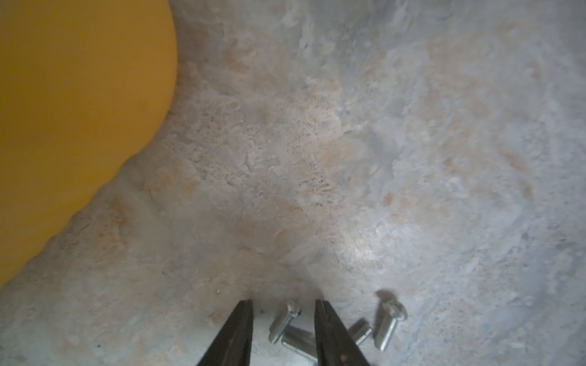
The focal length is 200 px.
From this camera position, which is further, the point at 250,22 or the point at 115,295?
the point at 115,295

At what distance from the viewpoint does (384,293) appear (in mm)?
89

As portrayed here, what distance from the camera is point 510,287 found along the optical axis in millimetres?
87

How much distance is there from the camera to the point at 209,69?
7.4cm

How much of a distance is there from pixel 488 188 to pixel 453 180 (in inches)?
0.56

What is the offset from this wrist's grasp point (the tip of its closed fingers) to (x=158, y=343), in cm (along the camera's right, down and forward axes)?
(-6.0, 1.7, 0.1)

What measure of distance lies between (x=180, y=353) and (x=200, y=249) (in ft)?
0.17

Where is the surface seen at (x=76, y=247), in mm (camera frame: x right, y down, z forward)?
(-90, 22, 88)

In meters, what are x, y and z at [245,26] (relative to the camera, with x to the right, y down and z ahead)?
(-0.014, -0.054, 0.071)

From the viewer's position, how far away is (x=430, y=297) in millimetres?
89

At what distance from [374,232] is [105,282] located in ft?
0.39

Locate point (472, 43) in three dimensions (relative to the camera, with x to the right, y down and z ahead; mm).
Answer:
(64, -48, 71)

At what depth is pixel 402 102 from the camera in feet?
0.25

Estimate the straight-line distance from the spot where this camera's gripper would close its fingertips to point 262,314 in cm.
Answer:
1.1

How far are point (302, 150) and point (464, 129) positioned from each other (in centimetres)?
6.1

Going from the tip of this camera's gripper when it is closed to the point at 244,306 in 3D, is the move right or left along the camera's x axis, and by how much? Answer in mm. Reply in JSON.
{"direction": "left", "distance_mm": 18}

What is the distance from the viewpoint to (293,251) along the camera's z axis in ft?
0.28

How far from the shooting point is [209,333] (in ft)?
0.31

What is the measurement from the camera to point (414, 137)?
0.08m

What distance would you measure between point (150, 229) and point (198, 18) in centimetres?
7.7

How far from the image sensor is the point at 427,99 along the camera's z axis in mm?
75
